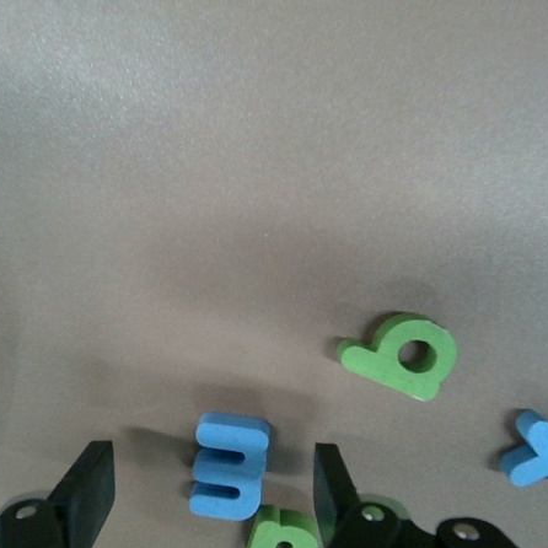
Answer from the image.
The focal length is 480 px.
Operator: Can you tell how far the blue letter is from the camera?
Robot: 0.16 meters
